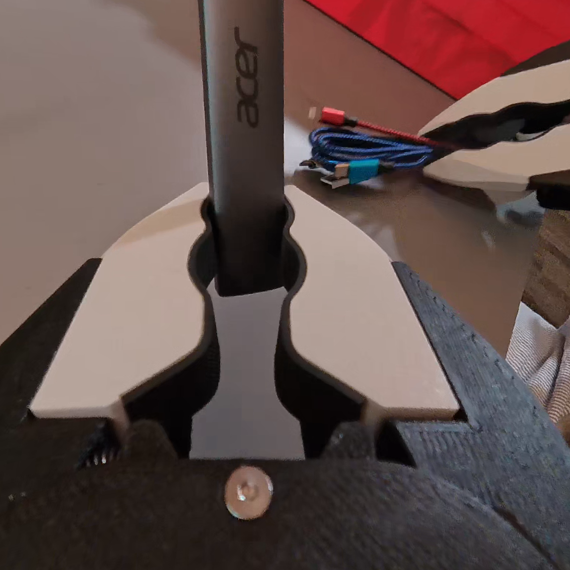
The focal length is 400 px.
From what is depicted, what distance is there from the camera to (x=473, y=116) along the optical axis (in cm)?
23.7

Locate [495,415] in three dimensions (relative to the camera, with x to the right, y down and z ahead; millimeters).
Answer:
(32, 19, 69)

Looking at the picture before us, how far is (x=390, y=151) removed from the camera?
0.749ft

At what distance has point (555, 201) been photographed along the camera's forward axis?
23.8 centimetres

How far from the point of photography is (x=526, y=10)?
261 mm

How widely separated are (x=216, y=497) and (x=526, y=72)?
27.4 cm

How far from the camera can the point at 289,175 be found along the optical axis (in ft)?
0.74

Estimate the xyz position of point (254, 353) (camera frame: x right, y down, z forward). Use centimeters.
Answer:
(-1.4, 2.7, 18.0)

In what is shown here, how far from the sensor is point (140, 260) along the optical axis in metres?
0.09

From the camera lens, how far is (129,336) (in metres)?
0.08

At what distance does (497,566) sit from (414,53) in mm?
354

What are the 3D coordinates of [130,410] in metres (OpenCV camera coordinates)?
(-0.025, 0.019, 0.066)

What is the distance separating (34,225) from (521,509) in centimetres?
17.3

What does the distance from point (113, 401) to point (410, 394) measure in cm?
4.8

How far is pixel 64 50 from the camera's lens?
0.19 meters

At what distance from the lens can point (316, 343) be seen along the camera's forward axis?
77mm

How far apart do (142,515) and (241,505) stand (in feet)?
0.04
